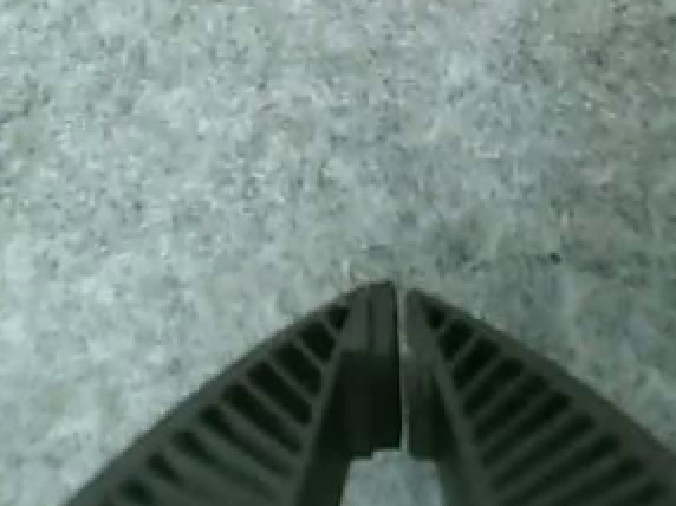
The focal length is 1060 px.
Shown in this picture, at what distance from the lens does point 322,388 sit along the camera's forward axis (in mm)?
114

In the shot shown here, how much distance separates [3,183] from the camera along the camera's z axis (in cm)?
16.3

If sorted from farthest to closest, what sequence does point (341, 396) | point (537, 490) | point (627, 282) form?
1. point (627, 282)
2. point (341, 396)
3. point (537, 490)

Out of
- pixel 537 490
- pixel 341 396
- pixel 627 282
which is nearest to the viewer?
pixel 537 490

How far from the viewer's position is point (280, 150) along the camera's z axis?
160 mm

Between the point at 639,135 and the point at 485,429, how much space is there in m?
0.07

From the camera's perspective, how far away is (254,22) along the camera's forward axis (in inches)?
6.46

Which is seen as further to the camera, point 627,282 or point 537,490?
point 627,282

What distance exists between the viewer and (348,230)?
0.515ft

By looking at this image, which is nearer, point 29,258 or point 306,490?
point 306,490

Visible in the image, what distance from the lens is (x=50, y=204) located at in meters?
0.16

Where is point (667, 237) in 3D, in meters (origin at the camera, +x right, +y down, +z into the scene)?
(0.048, -0.002, 0.153)

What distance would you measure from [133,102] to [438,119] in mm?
46

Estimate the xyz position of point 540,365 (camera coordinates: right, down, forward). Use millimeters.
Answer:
(21, 12, 114)

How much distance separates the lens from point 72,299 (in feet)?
0.52

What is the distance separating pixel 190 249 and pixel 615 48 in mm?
71

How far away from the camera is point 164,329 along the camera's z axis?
15.7cm

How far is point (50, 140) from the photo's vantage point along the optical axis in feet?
0.54

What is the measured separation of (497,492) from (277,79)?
84mm

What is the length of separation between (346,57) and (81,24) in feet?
0.13

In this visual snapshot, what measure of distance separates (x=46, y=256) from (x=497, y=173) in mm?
66

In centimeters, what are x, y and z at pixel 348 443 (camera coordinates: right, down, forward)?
(0.1, 2.1, 12.2)

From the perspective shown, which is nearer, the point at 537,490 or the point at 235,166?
the point at 537,490
